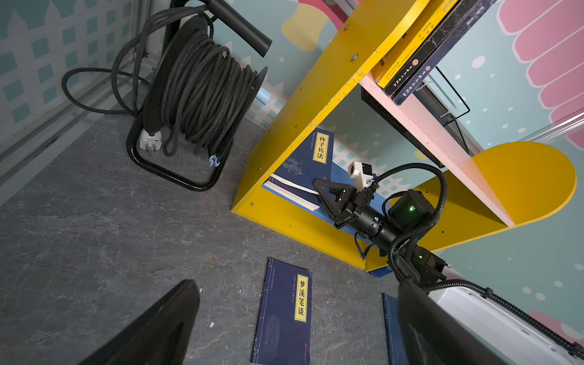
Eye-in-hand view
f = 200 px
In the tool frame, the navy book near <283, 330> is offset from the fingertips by 1 inch to the left, 15 inches down and 7 inches forward.
